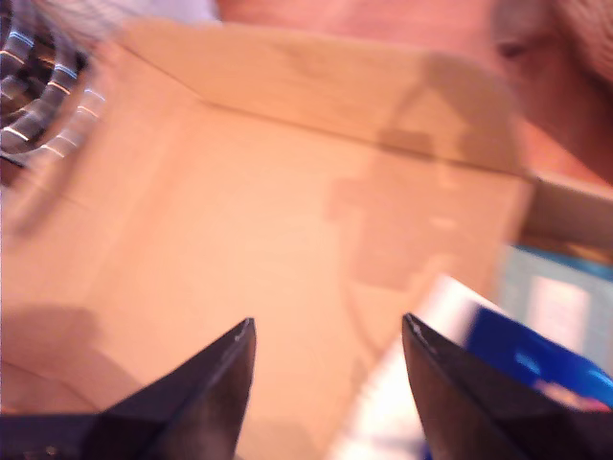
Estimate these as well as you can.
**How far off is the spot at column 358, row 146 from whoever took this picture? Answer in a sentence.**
The range from the camera to the spot at column 358, row 146 is 22.9 cm.

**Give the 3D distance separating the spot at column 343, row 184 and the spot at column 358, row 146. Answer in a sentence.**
Going straight from the spot at column 343, row 184 to the spot at column 358, row 146 covers 2.2 cm.

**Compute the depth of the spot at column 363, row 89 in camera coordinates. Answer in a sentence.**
Seen from the camera, the spot at column 363, row 89 lies at a depth of 19.7 cm.

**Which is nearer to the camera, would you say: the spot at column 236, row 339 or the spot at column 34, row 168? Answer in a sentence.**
Between the spot at column 34, row 168 and the spot at column 236, row 339, the nearer to the camera turns out to be the spot at column 236, row 339.

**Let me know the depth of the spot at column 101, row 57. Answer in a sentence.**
The spot at column 101, row 57 sits 25.6 cm from the camera.

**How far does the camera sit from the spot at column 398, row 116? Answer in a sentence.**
The estimated depth of the spot at column 398, row 116 from the camera is 20.3 cm.

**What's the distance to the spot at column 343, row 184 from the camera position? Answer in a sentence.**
From the lens, the spot at column 343, row 184 is about 22.6 cm away.

